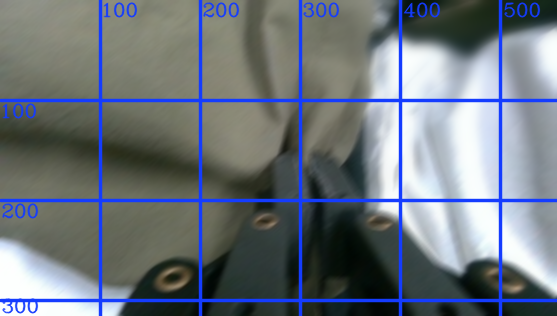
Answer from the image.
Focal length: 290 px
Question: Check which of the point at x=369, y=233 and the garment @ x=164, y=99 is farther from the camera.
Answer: garment @ x=164, y=99

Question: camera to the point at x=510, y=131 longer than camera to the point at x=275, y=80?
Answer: yes

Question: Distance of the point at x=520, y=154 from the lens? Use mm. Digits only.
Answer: 143

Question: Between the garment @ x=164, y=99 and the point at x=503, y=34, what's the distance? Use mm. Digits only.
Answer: 291

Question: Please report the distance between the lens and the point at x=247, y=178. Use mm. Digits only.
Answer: 115

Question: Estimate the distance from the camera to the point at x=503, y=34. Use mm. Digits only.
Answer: 248

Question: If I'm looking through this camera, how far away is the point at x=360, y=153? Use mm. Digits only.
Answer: 177

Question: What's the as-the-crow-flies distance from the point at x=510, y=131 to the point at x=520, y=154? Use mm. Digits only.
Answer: 15

